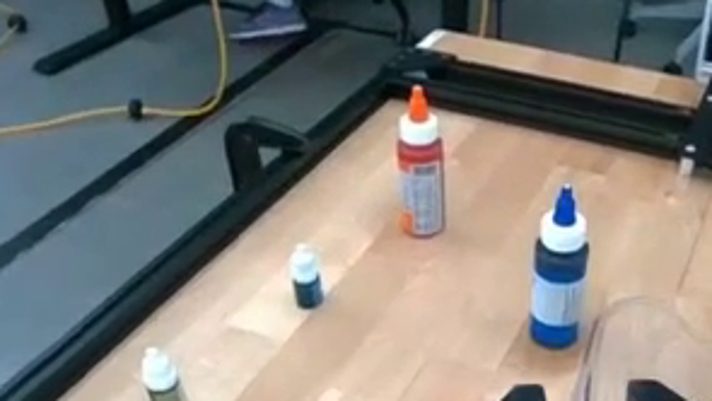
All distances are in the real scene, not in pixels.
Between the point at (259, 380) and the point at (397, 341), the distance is 95 millimeters.
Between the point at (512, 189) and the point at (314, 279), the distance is 220 millimeters.
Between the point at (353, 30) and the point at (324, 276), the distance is 2722 millimeters.
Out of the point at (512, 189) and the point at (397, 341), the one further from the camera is the point at (512, 189).
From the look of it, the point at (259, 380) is 525 millimeters from the camera.
